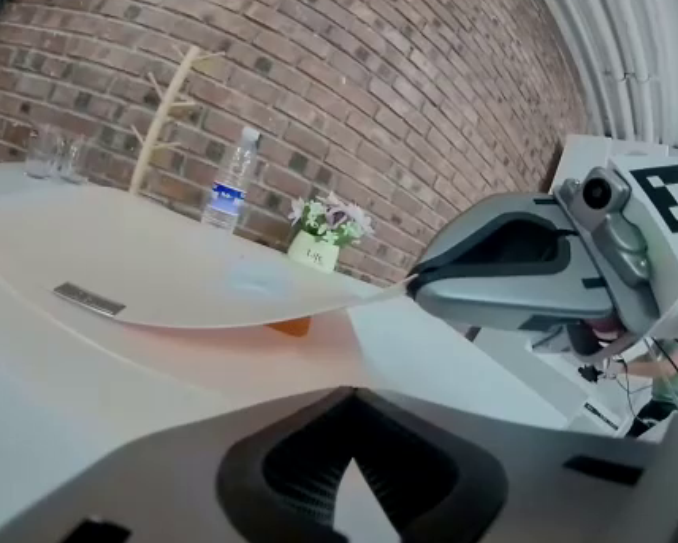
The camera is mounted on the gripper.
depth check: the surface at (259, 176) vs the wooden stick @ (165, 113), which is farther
The farther one is the surface at (259, 176).
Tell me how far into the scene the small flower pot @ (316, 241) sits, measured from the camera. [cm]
About 56.8cm.
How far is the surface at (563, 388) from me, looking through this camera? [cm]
That's 68.8cm.
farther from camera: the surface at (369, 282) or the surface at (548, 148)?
The surface at (548, 148), I'd say.
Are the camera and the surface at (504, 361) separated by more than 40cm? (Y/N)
Y
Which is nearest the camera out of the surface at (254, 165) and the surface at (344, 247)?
The surface at (254, 165) sits closer.
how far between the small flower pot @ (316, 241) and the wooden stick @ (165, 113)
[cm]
That's roughly 42.1cm.
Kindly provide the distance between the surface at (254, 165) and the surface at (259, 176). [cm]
2.9cm or so.
